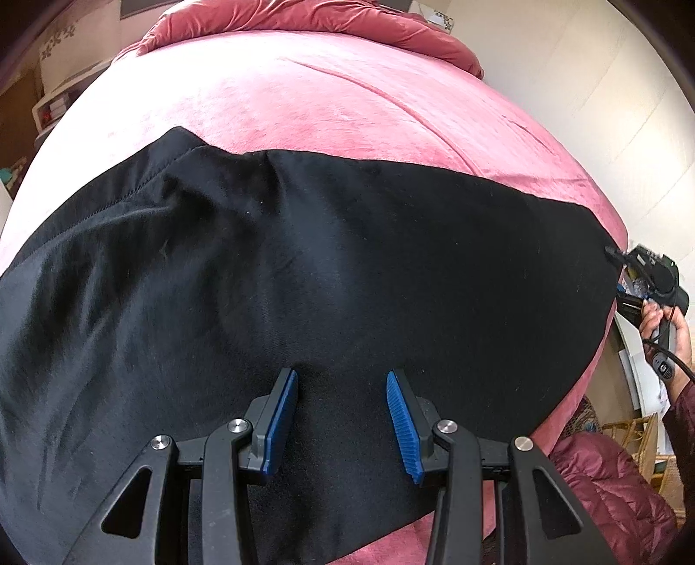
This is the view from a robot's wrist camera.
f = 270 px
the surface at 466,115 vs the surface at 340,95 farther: the surface at 466,115
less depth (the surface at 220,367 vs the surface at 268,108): the surface at 220,367
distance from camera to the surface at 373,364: 0.160 m
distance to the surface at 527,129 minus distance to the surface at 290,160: 0.355 m
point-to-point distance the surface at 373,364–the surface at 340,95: 0.374 m
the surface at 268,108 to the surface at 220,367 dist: 0.298 m
